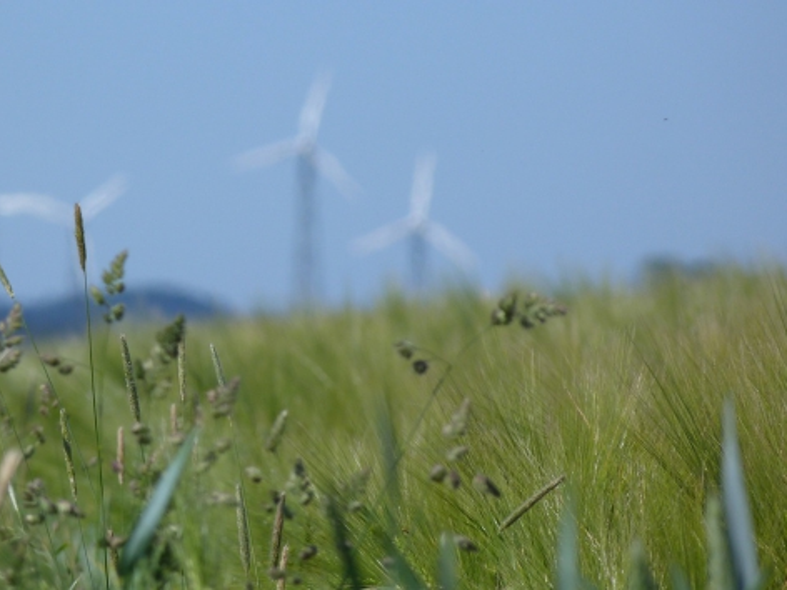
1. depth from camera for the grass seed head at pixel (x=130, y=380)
145 centimeters
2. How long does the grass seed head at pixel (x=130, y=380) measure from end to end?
7 centimeters
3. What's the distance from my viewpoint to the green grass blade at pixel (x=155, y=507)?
113 centimeters
